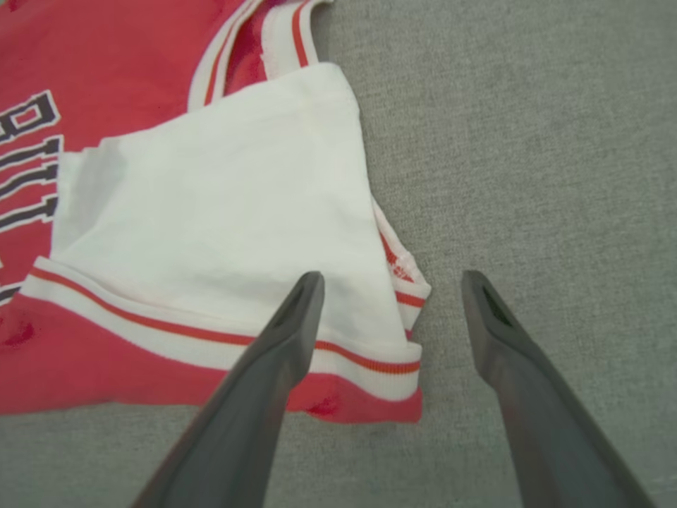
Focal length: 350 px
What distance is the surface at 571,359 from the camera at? 11.1cm
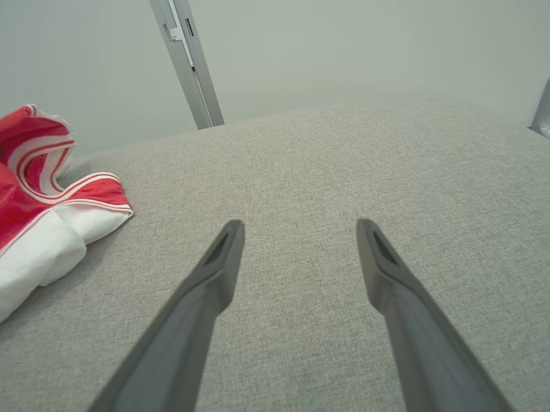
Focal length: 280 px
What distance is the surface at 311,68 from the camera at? 66.8cm
